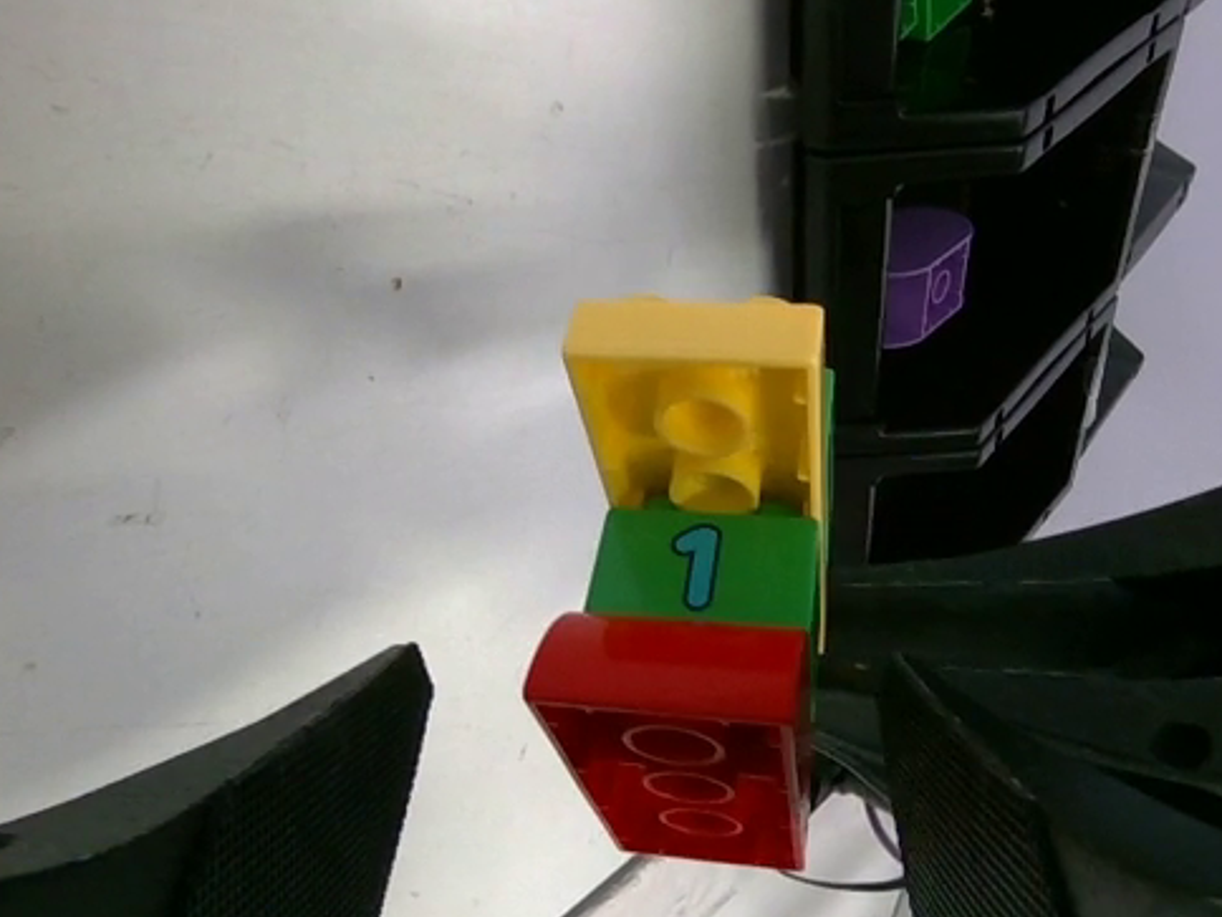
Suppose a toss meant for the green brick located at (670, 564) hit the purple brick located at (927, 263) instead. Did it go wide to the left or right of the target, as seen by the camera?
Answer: Right.
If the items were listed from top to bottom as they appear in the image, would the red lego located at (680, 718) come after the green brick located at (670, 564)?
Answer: Yes.
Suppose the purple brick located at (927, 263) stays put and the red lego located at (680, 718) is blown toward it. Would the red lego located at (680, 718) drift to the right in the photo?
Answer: Yes.
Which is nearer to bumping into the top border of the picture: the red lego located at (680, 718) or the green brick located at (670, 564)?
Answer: The green brick.
